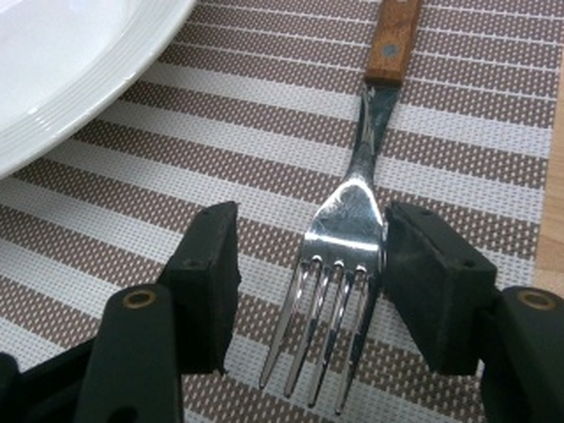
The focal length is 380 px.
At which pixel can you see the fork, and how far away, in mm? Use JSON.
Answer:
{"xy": [351, 201], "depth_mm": 100}

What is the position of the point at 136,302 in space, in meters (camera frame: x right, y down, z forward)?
(-0.026, 0.016, 0.068)

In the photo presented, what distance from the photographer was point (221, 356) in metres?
0.078

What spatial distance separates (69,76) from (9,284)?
0.087 m

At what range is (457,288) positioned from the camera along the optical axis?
67mm

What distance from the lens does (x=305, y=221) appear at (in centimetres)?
11.9

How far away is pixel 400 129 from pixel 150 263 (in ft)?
0.305

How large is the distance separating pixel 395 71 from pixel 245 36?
6.6cm

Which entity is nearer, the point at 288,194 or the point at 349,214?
the point at 349,214

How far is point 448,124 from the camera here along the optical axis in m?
0.126

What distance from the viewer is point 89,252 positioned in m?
0.127

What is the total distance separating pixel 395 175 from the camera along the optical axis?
121mm

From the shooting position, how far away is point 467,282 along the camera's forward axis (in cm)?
6.7

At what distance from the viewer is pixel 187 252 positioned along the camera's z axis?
2.93 inches

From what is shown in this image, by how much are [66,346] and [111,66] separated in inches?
3.53

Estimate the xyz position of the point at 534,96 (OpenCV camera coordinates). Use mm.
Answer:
(83, -38, 125)

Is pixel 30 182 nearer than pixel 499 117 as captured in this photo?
No

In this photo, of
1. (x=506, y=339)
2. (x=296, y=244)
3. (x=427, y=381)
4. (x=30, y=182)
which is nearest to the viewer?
(x=506, y=339)

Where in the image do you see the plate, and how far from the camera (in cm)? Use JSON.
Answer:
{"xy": [14, 80], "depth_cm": 16.3}
